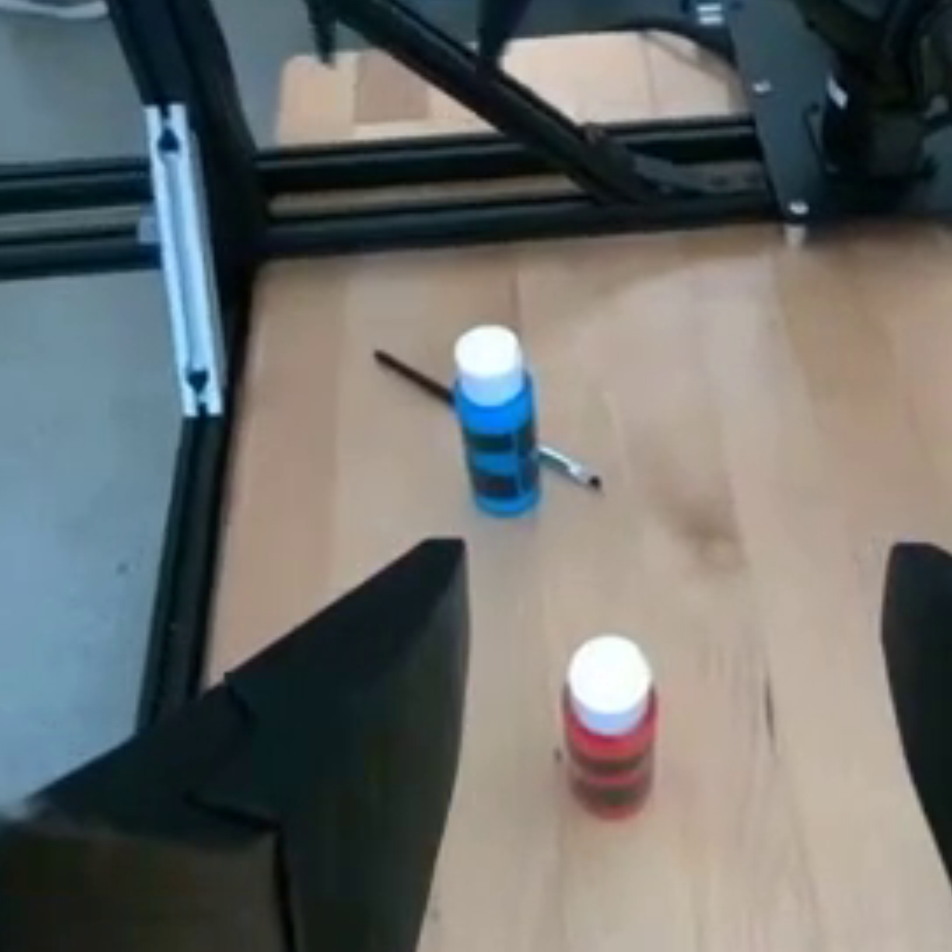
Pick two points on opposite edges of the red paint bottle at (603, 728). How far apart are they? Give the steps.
Actual span ≈ 3.1 cm
Endpoints: (565, 728), (656, 728)
Span in the image = 656 - 565 = 91 px
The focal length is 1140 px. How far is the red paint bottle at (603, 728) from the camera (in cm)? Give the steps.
Distance from the camera = focal length × actual span / span in the image = 1140 × 3.1 / 91 = 38.8 cm
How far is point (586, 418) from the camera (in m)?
0.563
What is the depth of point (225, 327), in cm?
59.6
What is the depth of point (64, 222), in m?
0.644
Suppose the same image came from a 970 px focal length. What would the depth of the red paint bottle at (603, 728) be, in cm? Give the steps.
Distance from the camera = focal length × actual span / span in the image = 970 × 3.1 / 91 = 33.0 cm
